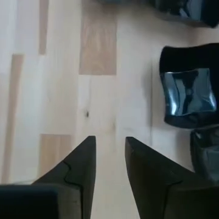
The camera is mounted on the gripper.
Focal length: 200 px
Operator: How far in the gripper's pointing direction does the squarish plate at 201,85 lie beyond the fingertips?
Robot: 0.109m
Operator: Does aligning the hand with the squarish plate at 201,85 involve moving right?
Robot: yes
